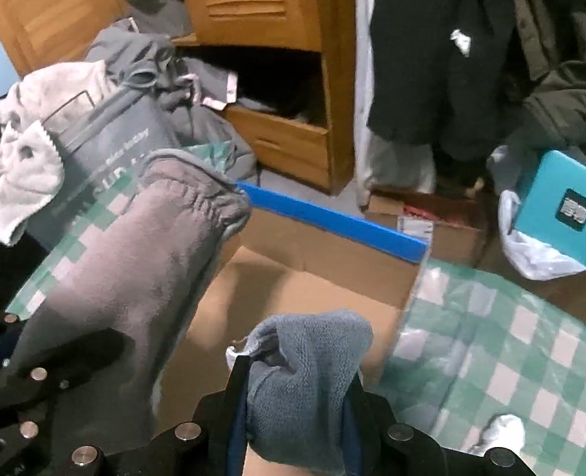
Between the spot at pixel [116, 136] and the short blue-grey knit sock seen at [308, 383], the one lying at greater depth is the spot at pixel [116, 136].
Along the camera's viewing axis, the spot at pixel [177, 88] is 33.9 inches out.
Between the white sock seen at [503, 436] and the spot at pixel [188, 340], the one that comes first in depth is the white sock seen at [503, 436].
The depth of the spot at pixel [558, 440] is 8.7 inches.
